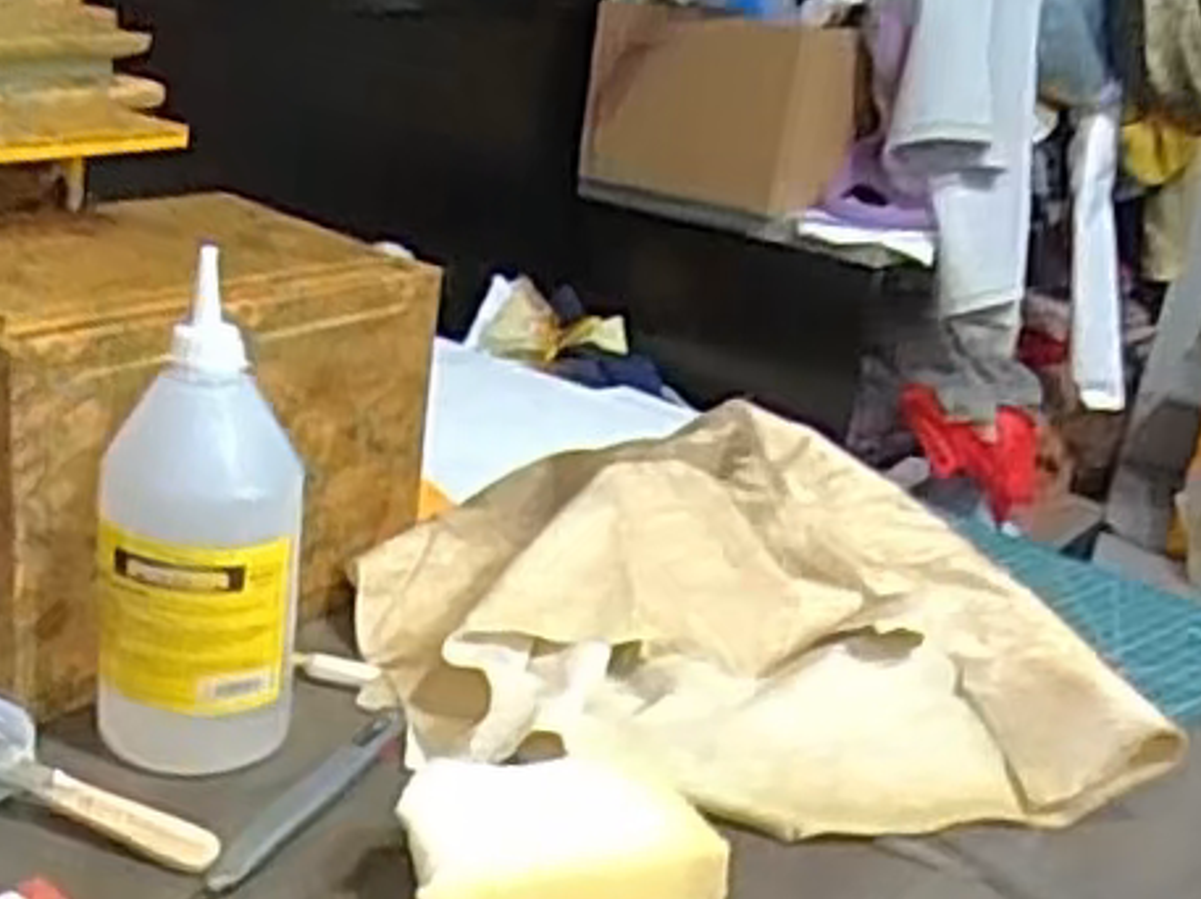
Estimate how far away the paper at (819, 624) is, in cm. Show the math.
Edges: (363, 556), (1182, 753)
Real span ≈ 40.7 cm
Apparent span = √((1182 − 363)² + (753 − 556)²) = 842 px
Focal length ≈ 1610 px
Distance from the camera = focal length × real span ÷ apparent span = 1610 × 40.7 ÷ 842 = 77.8 cm
